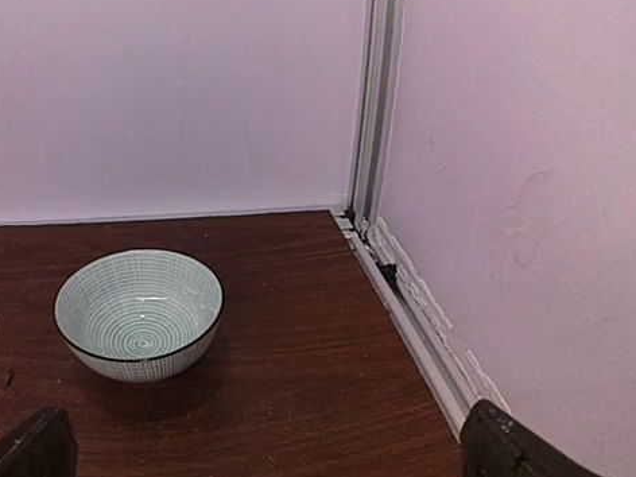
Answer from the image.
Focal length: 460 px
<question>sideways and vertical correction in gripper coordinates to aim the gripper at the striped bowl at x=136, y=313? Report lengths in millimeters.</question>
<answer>Shift 89 mm left and 117 mm down.</answer>
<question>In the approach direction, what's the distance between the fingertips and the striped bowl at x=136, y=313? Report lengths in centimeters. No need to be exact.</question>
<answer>About 19 cm.</answer>
